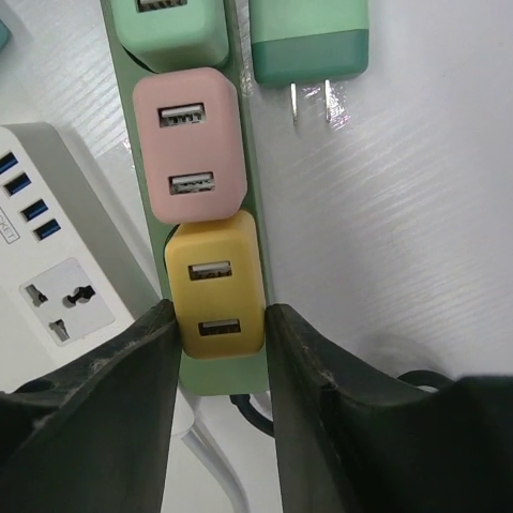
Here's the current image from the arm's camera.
If you had to point to where the green adapter at (170, 34) isn't, would you point left or right of centre?
=> Right
If the robot pushed the green adapter at (170, 34) sideways toward the green plug at (305, 40), would it push to the left or right, as seen by the camera?
=> Right
If both were the same real size, which would look bigger in the photo: the larger pink adapter at (186, 109) or the white power strip at (13, 187)?
=> The larger pink adapter
If a function returns true when its first argument is nearer the camera, does `check(the larger pink adapter at (186, 109), the white power strip at (13, 187))` return true?
=> Yes
In a top-to-bottom list of what's in the photo, would the green adapter at (170, 34) be placed after the white power strip at (13, 187)?
=> No
